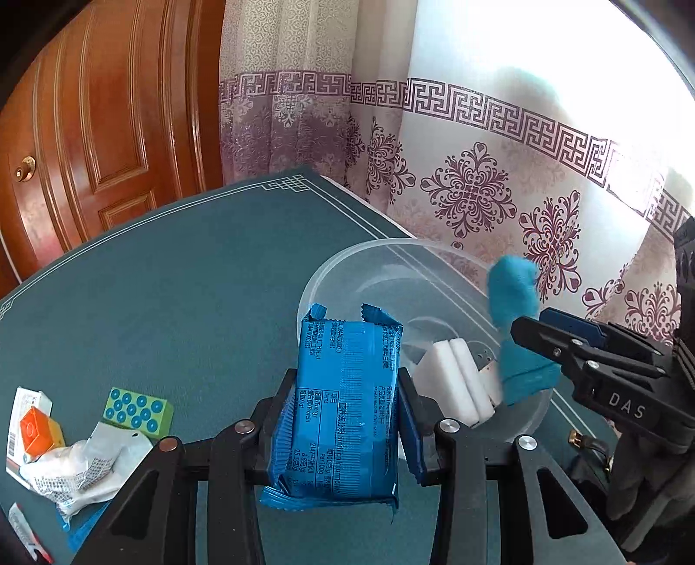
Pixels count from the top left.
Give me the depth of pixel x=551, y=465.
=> ~0.051m
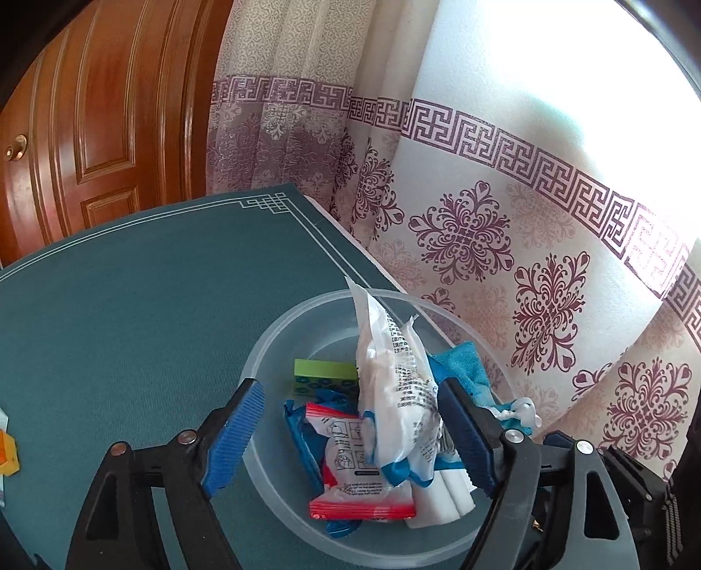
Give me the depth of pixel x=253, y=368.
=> ~0.166m
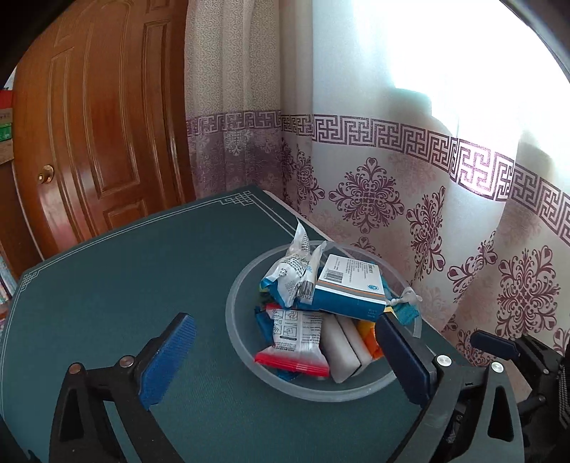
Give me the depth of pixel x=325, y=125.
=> ~0.310m
